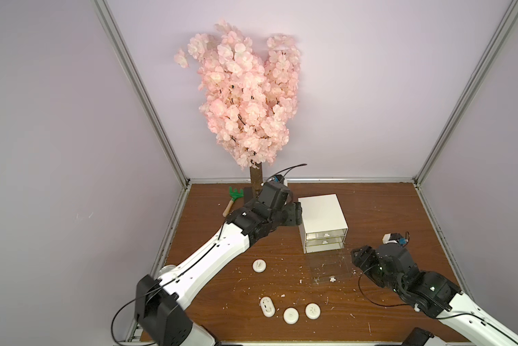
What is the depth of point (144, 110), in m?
0.94
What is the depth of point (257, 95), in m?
0.67
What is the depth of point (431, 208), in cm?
117.9
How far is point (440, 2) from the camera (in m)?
1.04
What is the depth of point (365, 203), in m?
1.15
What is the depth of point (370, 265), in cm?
66.1
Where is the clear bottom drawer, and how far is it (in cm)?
(324, 268), 93.9 cm
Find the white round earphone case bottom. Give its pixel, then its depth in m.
(291, 315), 0.812 m
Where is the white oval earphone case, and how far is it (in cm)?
(268, 306), 83.0 cm
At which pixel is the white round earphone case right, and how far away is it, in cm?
(313, 309), 82.0 cm
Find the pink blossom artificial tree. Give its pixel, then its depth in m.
(249, 101), 0.666 m
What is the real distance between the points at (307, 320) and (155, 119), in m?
0.94
